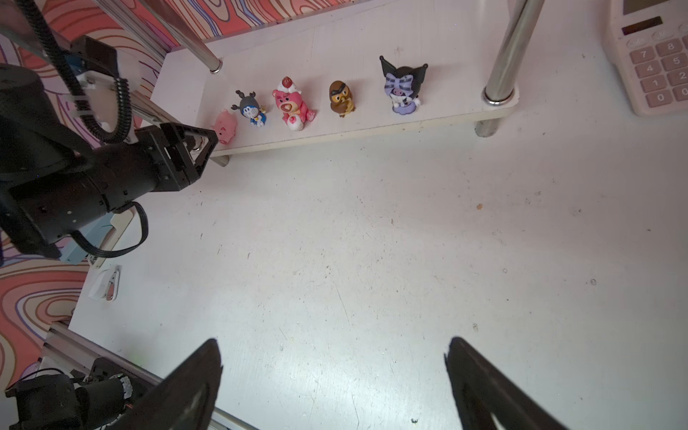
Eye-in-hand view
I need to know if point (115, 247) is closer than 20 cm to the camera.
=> No.
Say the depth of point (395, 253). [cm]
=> Around 33.6 cm.
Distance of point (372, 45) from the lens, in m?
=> Around 0.362 m.
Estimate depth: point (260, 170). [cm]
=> Around 46.2 cm.
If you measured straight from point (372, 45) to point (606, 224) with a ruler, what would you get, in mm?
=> Around 360 mm.
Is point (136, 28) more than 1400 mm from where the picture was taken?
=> No.
